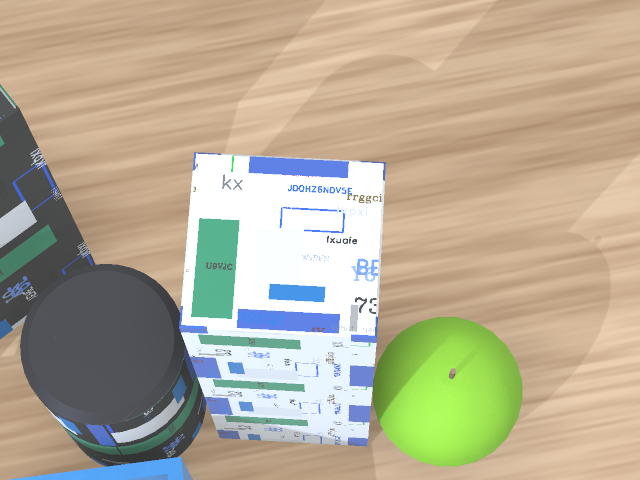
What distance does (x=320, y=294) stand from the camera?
0.58 meters

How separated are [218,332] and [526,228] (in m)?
0.26

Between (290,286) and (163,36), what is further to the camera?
(163,36)

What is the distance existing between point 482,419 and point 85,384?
175 mm

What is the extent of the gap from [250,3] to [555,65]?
155 mm

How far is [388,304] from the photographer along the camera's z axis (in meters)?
0.80

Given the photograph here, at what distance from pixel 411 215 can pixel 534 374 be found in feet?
0.32

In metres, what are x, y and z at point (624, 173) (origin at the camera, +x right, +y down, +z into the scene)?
(0.147, -0.032, 0.817)

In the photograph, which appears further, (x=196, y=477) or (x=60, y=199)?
(x=196, y=477)

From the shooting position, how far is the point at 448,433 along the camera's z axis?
0.73m

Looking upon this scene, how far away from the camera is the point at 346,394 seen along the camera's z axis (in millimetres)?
671

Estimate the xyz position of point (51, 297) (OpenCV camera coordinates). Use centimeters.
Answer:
(-10.7, 2.3, 67.5)

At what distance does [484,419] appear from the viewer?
0.73 meters

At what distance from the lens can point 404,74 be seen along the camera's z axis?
834 mm

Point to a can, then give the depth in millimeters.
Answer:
(113, 365), 667 millimeters

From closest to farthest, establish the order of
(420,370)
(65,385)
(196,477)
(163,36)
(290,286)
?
(290,286)
(65,385)
(420,370)
(196,477)
(163,36)

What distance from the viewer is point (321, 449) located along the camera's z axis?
77.9cm

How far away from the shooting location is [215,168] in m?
0.60
